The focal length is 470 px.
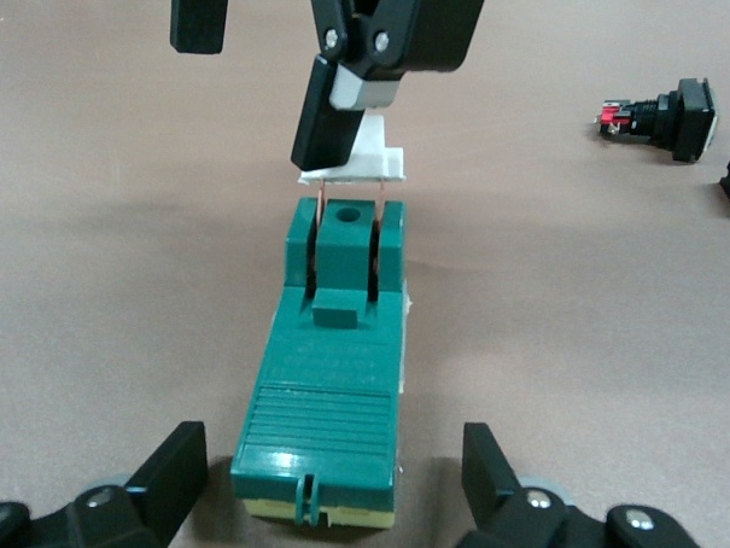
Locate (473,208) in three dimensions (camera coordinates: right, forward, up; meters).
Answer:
(0.058, 0.250, 0.035)

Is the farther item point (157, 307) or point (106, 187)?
point (106, 187)

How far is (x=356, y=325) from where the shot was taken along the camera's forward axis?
149 mm

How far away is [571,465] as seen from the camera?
0.15 metres

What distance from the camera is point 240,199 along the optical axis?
257 millimetres

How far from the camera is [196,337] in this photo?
187mm

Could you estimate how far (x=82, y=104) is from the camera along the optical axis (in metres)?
0.35

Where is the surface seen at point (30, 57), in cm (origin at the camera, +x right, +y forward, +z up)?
(-30.8, 42.8, 19.9)

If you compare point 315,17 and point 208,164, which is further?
point 208,164

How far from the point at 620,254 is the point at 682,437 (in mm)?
95

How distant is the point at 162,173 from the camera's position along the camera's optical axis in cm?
27.9

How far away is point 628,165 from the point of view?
282 millimetres

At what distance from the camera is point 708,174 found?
0.27 meters

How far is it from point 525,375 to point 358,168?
0.10 metres

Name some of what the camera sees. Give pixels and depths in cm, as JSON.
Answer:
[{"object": "load switch", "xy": [325, 392], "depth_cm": 13.2}]

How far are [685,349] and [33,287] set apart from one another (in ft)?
0.91

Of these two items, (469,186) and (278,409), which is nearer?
(278,409)

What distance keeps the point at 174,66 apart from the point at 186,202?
0.22 meters
